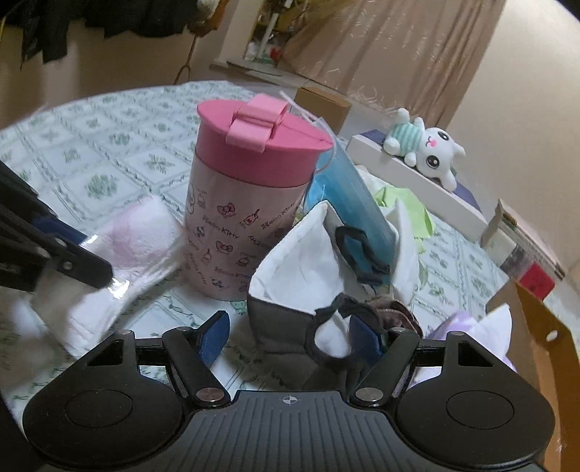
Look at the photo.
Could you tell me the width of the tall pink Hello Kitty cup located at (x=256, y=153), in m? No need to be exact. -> 0.08 metres
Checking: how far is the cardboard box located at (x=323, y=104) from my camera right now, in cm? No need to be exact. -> It's about 57 centimetres away.
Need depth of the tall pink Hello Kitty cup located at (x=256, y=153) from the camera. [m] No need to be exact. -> The tall pink Hello Kitty cup located at (x=256, y=153) sits about 0.14 metres away.
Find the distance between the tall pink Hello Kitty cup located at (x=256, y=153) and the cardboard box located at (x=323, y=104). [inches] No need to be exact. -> Around 21 inches.
